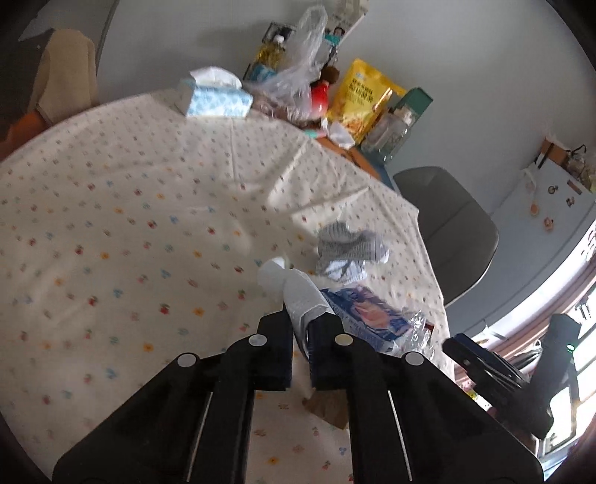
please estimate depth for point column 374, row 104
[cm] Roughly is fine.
Around 65 centimeters.
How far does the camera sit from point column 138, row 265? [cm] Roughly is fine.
It's roughly 14 centimeters from the lens.
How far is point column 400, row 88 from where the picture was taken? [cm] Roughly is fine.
It's about 59 centimeters away.
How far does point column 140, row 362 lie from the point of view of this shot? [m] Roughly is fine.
0.10 meters.
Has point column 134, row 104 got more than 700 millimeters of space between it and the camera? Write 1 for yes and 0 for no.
0
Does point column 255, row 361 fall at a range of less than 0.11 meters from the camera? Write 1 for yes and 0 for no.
1
